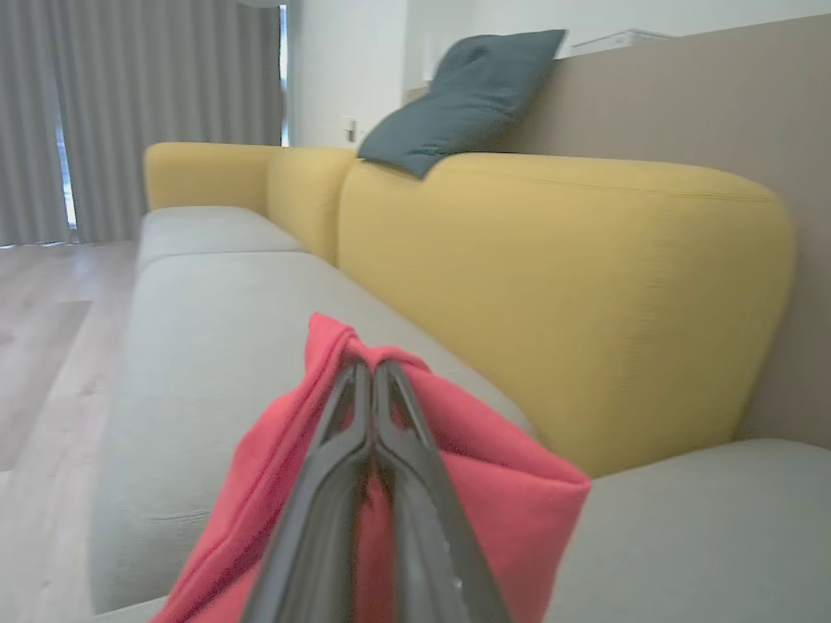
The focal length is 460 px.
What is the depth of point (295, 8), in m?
2.87
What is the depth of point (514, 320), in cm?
72.7
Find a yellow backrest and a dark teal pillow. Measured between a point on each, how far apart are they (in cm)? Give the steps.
Yellow backrest: pixel (593, 271), depth ≈ 58.6 cm
Dark teal pillow: pixel (494, 67), depth ≈ 104.3 cm
Gap in the image plane ≈ 53.9 cm
Depth gap = 104.3 - 58.6 = 45.7 cm
Straight-line distance = √(gap in the image plane² + depth gap²) = √(53.9² + 45.7²) = 70.7 cm
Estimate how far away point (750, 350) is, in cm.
61.8
